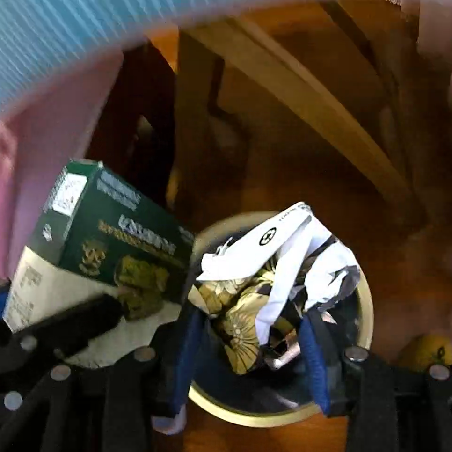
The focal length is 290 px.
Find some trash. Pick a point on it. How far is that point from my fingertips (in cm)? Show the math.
Where the fingertips would meet: at (251, 303), depth ≈ 12.9 cm
Trash: at (257, 287), depth ≈ 9.6 cm
Ahead = object depth − fingertip depth = 9.6 − 12.9 = -3.3 cm
Right of the fingertips ≈ 0.2 cm
Down from the fingertips ≈ -1.5 cm
Total distance = √(ahead² + right² + down²) = √((-3.3)² + 0.2² + (-1.5)²) = 3.6 cm
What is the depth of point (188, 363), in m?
0.084
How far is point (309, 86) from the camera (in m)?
0.235
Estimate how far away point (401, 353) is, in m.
0.431
